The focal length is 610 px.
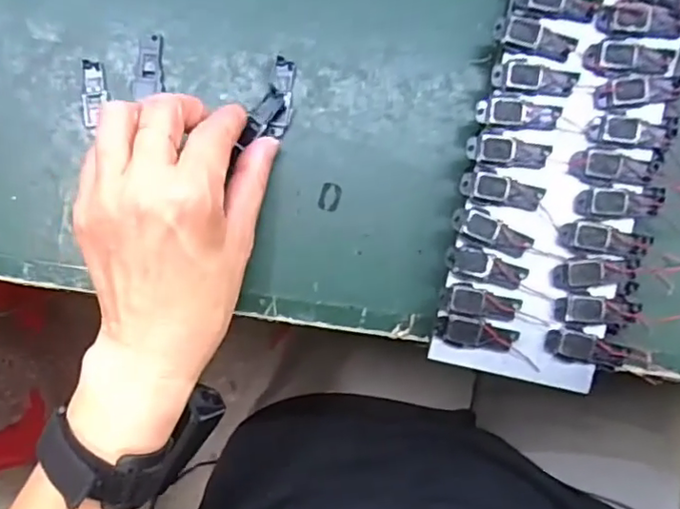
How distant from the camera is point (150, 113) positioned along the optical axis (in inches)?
10.99

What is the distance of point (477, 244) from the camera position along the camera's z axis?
314mm

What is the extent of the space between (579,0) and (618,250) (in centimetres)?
12.1

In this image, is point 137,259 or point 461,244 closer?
point 137,259

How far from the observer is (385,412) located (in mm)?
460

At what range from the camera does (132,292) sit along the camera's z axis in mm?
266

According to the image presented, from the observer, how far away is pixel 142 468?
0.274 metres

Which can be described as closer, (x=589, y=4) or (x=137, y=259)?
(x=137, y=259)

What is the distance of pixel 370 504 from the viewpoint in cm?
36.7

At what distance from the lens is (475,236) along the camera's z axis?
1.031 ft

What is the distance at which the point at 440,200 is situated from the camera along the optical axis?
13.10 inches

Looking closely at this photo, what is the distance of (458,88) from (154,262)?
7.19 inches

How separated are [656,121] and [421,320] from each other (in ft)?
0.474

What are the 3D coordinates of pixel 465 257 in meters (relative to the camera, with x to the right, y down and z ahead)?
(0.060, 0.003, 0.314)

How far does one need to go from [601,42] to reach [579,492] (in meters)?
0.289

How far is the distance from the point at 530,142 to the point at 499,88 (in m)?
0.031

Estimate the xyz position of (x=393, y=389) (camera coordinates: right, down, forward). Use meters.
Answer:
(0.041, 0.107, 0.474)

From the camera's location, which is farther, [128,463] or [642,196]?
[642,196]

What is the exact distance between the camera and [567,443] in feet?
1.441

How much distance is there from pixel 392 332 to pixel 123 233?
149 millimetres

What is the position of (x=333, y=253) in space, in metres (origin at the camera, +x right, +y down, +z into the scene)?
(-0.005, 0.001, 0.332)
